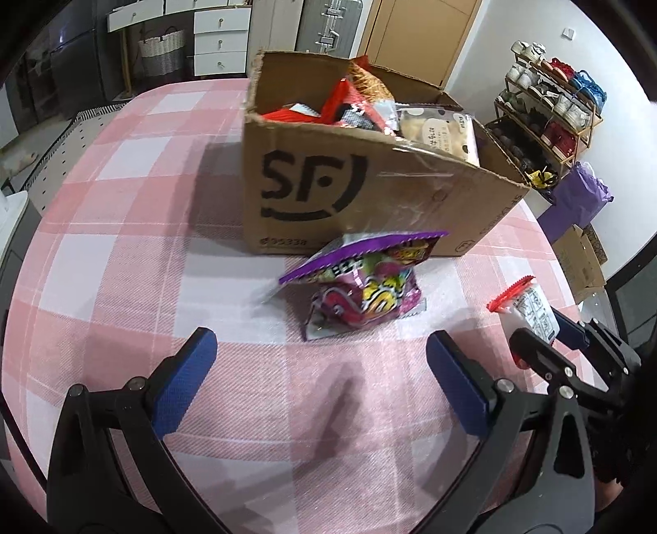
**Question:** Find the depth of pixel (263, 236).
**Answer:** 18.6 centimetres

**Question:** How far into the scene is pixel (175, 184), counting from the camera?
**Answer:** 23.9 centimetres

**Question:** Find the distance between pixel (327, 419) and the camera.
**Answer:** 15.1 centimetres

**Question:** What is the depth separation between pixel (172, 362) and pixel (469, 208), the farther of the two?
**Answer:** 10.2 centimetres

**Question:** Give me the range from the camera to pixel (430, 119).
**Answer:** 19.4 centimetres

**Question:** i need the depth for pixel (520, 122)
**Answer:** 148.7 centimetres

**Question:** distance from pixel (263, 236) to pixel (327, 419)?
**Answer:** 14.0 centimetres

